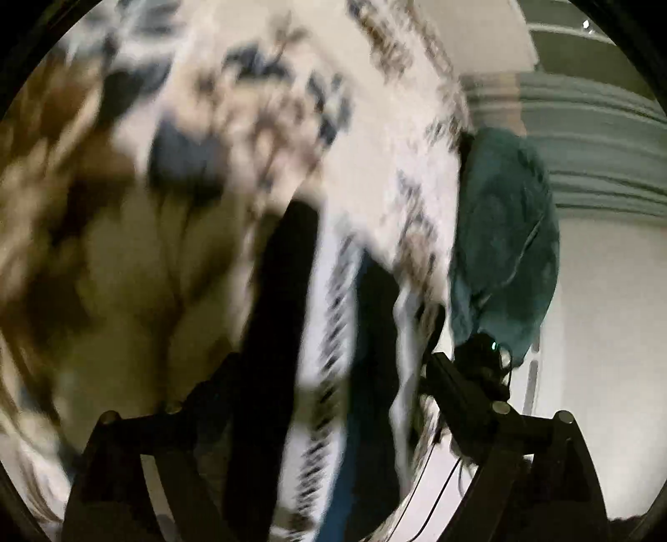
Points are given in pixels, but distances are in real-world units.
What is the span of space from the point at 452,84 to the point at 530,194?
0.444 meters

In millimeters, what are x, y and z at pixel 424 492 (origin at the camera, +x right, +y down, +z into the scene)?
(317, 729, 640)

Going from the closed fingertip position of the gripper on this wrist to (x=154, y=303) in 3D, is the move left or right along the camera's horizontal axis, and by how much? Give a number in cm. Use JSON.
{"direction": "left", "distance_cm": 8.3}

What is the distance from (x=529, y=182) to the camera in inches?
21.91

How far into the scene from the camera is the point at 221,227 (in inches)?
4.84

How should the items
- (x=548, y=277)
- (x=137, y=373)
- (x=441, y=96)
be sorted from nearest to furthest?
(x=137, y=373) → (x=441, y=96) → (x=548, y=277)

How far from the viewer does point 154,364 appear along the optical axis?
0.097 metres

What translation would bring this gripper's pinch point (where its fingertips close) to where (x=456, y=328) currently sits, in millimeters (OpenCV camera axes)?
(312, 74, 465)

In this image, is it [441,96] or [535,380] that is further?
[535,380]

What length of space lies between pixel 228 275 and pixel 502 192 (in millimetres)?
667

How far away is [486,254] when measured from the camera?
530 mm

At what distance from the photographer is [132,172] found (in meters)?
0.078

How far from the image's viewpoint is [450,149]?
0.483 metres

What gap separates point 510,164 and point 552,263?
0.440 m

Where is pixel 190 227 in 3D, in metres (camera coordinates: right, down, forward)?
(-0.070, -0.028, 0.108)

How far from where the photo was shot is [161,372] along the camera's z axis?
0.099 metres

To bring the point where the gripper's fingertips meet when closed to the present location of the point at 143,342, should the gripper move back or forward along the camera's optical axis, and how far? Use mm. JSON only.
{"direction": "back", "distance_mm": 38}

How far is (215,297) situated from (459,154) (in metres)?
0.715

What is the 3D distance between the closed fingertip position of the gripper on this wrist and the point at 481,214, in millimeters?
558

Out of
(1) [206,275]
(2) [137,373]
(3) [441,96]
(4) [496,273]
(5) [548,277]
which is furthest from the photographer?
(5) [548,277]

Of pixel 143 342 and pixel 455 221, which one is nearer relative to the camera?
pixel 143 342

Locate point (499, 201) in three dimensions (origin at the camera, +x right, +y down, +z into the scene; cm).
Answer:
(41.6, -21.3, 52.1)

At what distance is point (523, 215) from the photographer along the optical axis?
0.568 m

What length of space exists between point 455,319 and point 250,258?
0.574 metres

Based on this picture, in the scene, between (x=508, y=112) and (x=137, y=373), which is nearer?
(x=137, y=373)

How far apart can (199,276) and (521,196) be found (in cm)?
76.6

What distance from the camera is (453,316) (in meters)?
0.581
